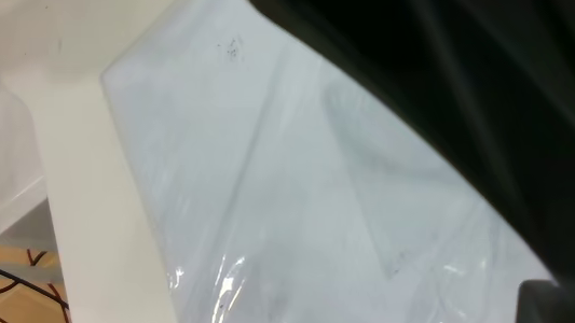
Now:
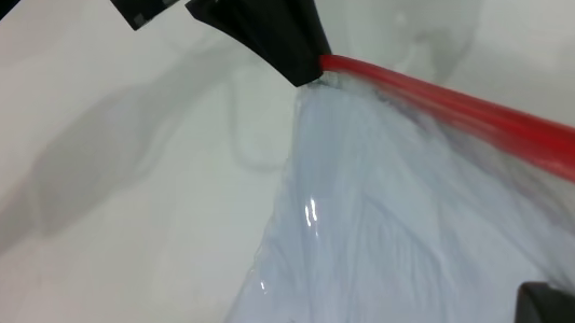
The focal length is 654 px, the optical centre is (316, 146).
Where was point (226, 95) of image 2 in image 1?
out of view
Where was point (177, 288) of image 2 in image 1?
[246, 82]
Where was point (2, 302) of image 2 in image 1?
[25, 74]
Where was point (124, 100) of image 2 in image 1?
out of view
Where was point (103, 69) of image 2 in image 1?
out of view
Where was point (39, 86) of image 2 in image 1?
out of view
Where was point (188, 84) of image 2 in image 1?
out of view
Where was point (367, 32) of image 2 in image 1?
out of view
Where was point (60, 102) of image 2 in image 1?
out of view
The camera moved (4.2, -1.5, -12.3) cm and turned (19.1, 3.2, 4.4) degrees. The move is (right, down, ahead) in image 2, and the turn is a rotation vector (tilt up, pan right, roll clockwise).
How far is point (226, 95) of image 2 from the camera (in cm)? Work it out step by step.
In image 1: out of view, so can't triangulate
Depth ≈ 49.6 cm
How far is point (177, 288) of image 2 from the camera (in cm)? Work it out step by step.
In image 1: (246, 82)
Lens distortion: small
Without the rotation = (246, 82) rotated by (-19.1, -3.2, -4.4) degrees = (210, 311)
Shift in x = 210 − 177 = 33 px
Pixels from centre = 210 − 316 = -106 px
Depth = (focal length × move right − pixels from centre × move ahead) ÷ shift = (654 × 4.2 − (-106) × (-12.3)) ÷ 33 = (2746.8 − 1303.8) ÷ 33 = 1443 ÷ 33 = 43.7 cm
